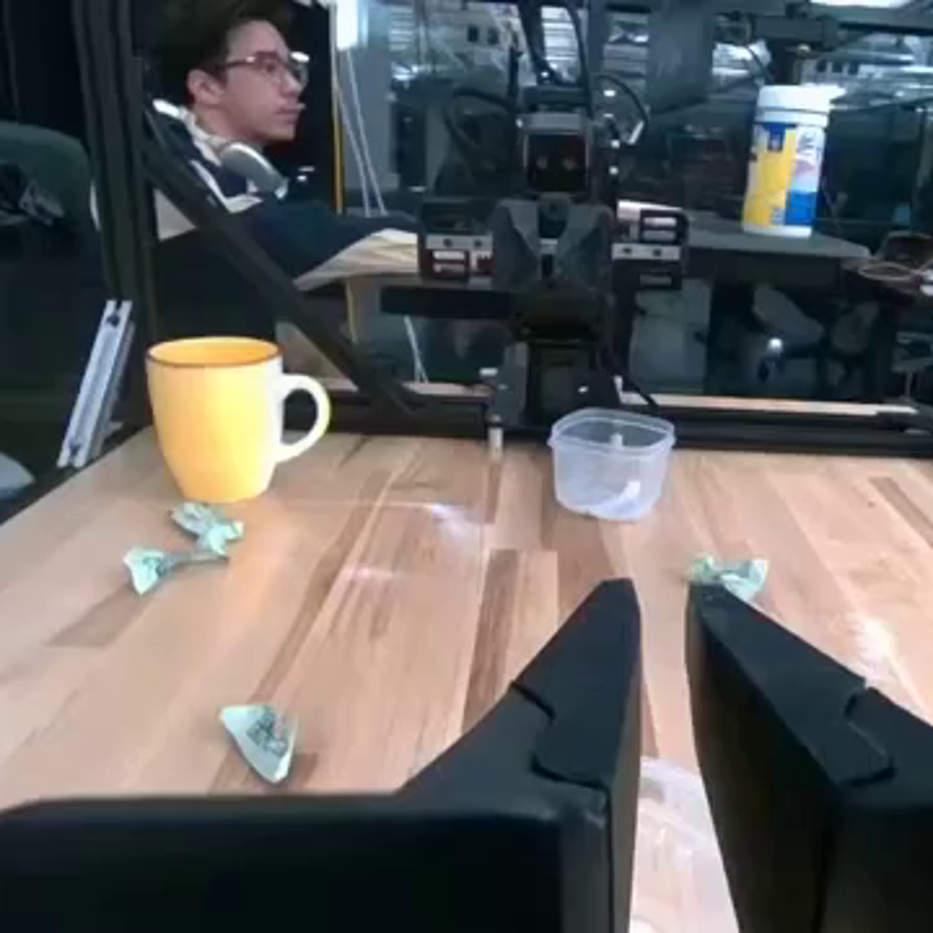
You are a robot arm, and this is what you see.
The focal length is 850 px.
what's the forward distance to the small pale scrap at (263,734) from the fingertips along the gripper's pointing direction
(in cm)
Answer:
~20.4 cm
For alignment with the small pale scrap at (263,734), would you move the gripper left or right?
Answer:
left
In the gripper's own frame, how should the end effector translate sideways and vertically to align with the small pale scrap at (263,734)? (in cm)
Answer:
15.2 cm to the left; 18.0 cm down
